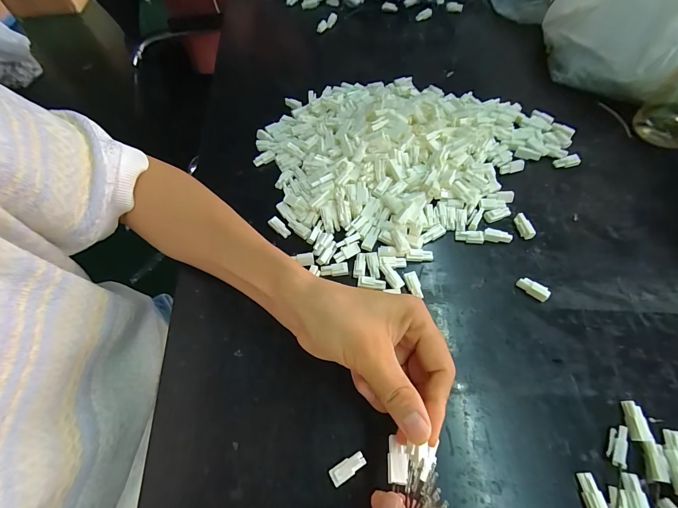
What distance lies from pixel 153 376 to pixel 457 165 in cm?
37.5

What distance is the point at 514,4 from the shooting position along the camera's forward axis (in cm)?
50.6

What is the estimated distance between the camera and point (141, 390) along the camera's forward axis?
29.2 cm

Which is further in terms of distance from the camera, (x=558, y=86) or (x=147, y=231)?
(x=558, y=86)

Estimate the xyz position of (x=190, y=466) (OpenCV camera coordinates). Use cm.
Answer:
(-10.4, 14.9, 22.5)

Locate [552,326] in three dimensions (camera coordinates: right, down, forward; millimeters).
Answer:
(178, 60, 268)

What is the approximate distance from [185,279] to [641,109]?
1.780 feet

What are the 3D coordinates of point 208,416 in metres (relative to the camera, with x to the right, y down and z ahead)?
(-0.098, 0.122, 0.242)

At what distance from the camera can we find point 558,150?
0.361m

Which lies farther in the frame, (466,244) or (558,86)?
(558,86)

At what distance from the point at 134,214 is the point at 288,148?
0.169 m

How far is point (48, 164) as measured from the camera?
213mm

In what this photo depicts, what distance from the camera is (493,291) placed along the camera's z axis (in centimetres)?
28.4

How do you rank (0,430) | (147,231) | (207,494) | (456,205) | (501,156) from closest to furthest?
(0,430)
(207,494)
(147,231)
(456,205)
(501,156)

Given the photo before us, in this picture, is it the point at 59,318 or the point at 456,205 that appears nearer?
the point at 59,318

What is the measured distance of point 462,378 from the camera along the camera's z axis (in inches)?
9.79

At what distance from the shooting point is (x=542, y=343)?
261 mm

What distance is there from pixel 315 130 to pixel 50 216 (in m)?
0.256

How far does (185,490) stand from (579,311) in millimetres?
332

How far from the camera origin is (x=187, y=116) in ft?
3.880

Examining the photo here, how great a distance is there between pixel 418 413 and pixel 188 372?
0.596 ft

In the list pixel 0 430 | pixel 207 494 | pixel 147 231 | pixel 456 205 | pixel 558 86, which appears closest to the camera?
pixel 0 430

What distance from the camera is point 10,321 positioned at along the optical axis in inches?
7.60
